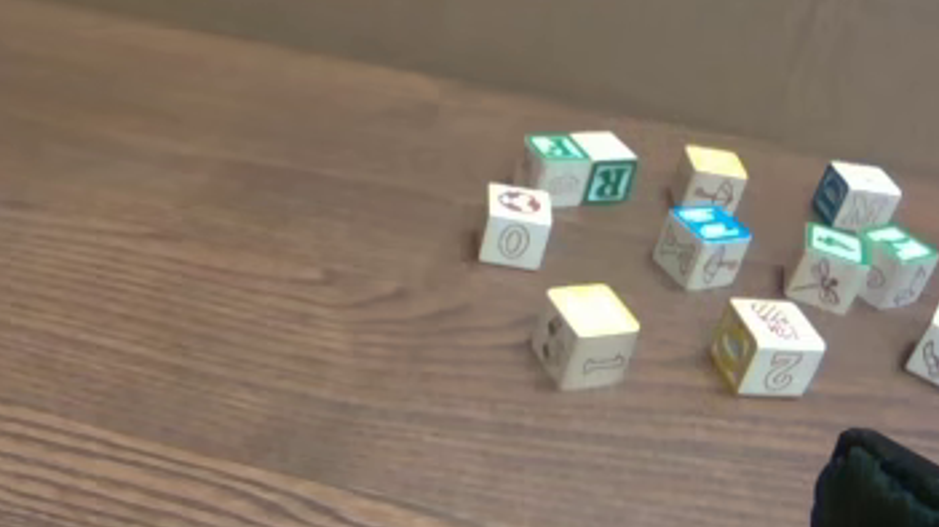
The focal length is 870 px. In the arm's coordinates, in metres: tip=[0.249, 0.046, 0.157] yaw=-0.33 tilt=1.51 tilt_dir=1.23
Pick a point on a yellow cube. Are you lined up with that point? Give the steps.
Yellow cube: pixel (592, 330)
Going straight down, the gripper lands: below the picture
Offset right in the picture ≈ 0.116 m
Offset up in the picture ≈ 0.205 m
Picture right, in the arm's axes = (cos(yaw), sin(yaw)) = (cos(-0.33), sin(-0.33)) = (0.946, -0.324)
Picture up, in the arm's axes = (-sin(yaw), cos(yaw)) = (0.324, 0.946)
Move = offset right · picture right + offset up · picture up = 0.116 · (0.946, -0.324) + 0.205 · (0.324, 0.946) = (0.176, 0.156) m
New position = tip + move = (0.249, 0.046) + (0.176, 0.156) = (0.425, 0.202) m
Length of the move = √(0.176² + 0.156²) = 0.235 m
Lined up (within 0.02 m)? 0.235 ≥ 0.02, so no
